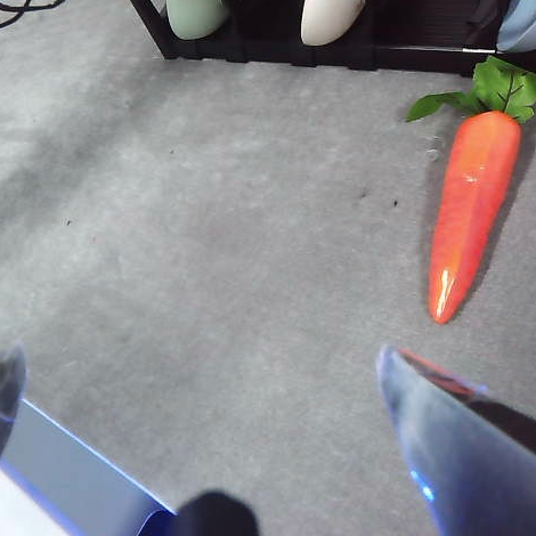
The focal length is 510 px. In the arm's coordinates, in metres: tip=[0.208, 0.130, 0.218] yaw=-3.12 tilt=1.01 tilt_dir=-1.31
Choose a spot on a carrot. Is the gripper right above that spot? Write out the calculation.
Carrot: at (505, 91)
Going straight down, the gripper lands at: (333, 499)
Offset right in the image: about 0.152 m
Offset up in the image: about 0.231 m
Image right, in the arm's axes = (cos(yaw), sin(yaw)) = (cos(-3.12), sin(-3.12)) = (-1.000, -0.022)
Image up, in the arm's axes = (-sin(yaw), cos(yaw)) = (0.022, -1.000)
Move = offset right * image right + offset up * image up = 0.152 * (-1.000, -0.022) + 0.231 * (0.022, -1.000) = (-0.147, -0.234) m
Target = tip + move = (0.208, 0.130) + (-0.147, -0.234) = (0.061, -0.104) m
Length of the move = sqrt((-0.147)^2 + (-0.234)^2) = 0.276 m
Lined up (within 0.02 m)? 0.276 >= 0.02, so no
